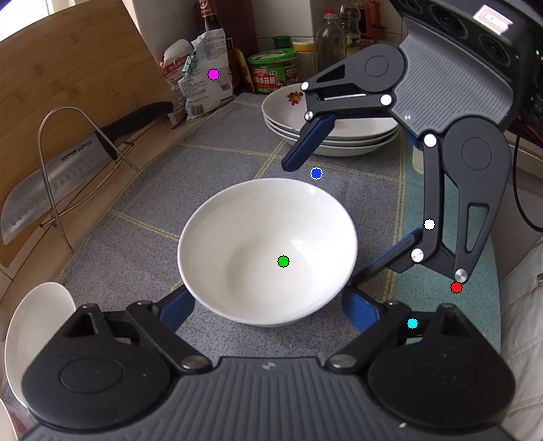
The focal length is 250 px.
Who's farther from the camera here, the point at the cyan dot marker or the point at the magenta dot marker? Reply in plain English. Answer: The point at the magenta dot marker is further.
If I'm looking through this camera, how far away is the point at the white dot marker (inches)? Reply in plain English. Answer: About 4.4 inches from the camera.
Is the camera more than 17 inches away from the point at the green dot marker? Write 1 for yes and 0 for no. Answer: 0
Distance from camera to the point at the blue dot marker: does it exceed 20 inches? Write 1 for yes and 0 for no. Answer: 0
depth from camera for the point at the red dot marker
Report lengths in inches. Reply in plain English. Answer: It's about 6.5 inches away.
